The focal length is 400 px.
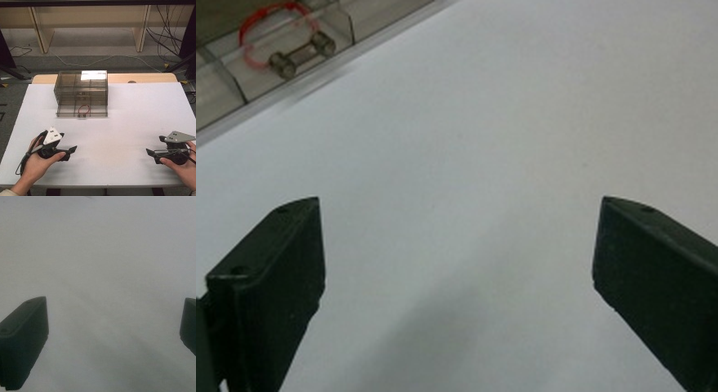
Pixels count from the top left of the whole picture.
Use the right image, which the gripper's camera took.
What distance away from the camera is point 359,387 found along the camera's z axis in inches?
5.15

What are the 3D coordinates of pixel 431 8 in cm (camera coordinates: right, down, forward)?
(-1.7, -12.3, 25.7)

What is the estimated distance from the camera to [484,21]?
0.252 metres

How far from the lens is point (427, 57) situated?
229mm

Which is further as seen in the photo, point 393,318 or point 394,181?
point 394,181

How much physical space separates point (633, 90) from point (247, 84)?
206mm

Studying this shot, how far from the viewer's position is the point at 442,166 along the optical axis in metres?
0.186

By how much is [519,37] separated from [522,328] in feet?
0.578

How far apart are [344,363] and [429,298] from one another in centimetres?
3.8

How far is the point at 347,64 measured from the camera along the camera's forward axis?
223mm

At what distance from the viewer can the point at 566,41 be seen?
245mm

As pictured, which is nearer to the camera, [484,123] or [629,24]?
[484,123]

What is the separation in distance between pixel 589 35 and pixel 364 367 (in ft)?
0.744

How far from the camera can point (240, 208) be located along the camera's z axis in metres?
0.167

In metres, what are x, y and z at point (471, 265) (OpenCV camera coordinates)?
(0.005, 0.028, 0.160)

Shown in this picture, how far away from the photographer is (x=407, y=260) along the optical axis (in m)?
0.158

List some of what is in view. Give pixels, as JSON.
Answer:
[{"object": "red ring", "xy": [277, 30]}]

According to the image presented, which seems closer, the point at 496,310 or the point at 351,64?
the point at 496,310
